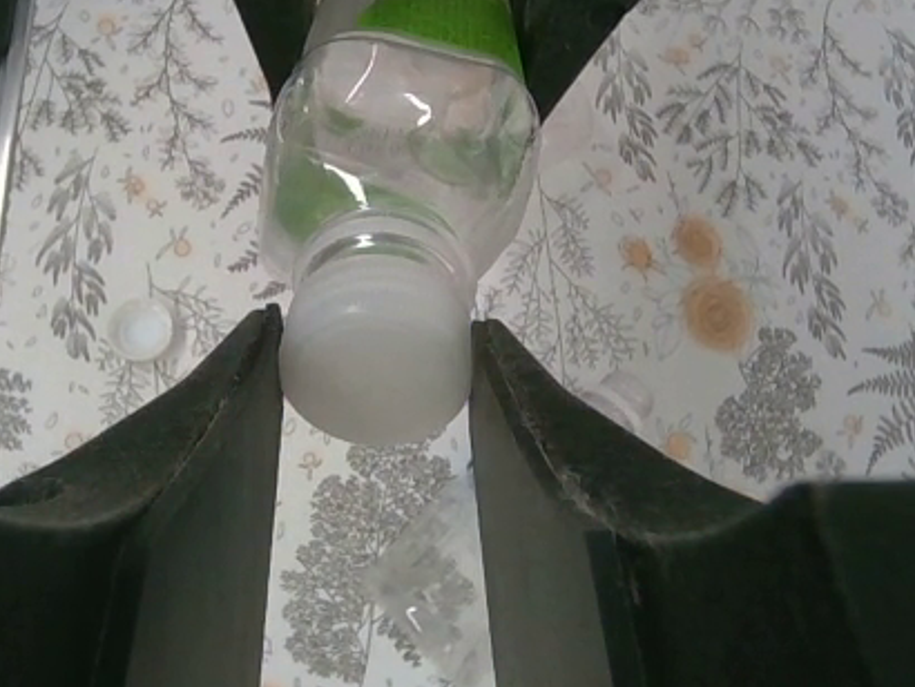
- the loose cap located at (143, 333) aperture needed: 31 mm
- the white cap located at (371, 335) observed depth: 146 mm
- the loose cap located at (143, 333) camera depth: 430 mm
